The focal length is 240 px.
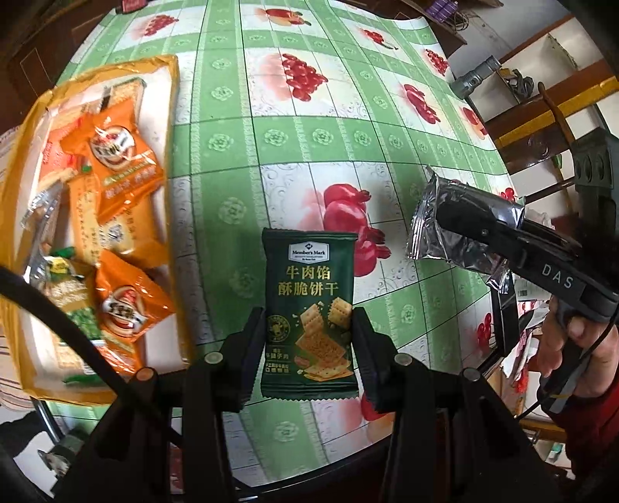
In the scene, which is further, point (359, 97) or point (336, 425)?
point (359, 97)

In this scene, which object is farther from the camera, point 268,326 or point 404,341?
point 404,341

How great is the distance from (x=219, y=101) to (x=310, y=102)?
0.319 feet

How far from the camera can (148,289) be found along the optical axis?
13.0cm

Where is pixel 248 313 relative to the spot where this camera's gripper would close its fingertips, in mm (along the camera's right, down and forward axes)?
(-44, 9, 41)

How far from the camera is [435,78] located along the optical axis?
0.353m

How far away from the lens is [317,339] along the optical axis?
0.113 meters

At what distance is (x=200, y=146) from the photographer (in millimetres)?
178

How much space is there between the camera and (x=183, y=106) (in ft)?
0.579

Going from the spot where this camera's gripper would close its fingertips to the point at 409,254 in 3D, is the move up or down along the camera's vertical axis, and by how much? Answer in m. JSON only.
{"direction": "up", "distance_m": 0.035}

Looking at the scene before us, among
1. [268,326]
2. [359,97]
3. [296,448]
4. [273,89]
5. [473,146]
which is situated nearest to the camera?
[268,326]

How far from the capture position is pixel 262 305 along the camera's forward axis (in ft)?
0.578

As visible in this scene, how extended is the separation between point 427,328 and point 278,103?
0.939 feet

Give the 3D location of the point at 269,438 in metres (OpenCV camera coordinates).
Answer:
(-0.032, 0.157, 0.157)

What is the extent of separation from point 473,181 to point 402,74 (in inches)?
8.84

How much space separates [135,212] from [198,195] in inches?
2.15

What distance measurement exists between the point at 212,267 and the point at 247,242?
0.034 meters

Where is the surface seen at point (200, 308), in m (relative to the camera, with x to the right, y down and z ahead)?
(-0.079, 0.039, 0.160)

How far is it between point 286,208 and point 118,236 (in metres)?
0.135

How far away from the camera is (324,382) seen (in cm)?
10.9

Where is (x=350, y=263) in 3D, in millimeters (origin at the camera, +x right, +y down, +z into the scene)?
(22, 4, 122)

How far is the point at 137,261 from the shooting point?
5.26 inches

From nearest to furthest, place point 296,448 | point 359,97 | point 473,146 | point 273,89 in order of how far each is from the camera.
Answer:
point 296,448
point 273,89
point 359,97
point 473,146

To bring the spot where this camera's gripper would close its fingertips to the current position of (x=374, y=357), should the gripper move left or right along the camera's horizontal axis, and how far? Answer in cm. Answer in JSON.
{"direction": "right", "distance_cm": 2.5}

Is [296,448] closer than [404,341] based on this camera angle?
Yes

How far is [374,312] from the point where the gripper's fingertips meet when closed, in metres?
0.099

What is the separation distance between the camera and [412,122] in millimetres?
276
